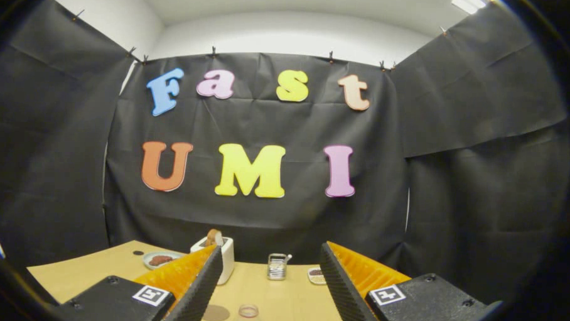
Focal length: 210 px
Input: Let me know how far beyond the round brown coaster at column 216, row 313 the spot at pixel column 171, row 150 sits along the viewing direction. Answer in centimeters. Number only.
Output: 62.7
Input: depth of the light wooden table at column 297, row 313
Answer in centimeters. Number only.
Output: 42.9
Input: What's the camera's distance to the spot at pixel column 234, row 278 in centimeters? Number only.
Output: 63.0
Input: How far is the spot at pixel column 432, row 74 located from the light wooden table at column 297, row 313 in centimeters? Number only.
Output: 140.7
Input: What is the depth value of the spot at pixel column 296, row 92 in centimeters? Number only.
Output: 115.2
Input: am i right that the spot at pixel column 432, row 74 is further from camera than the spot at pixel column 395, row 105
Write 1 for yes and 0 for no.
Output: 0
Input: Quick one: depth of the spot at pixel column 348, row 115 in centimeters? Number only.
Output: 111.7
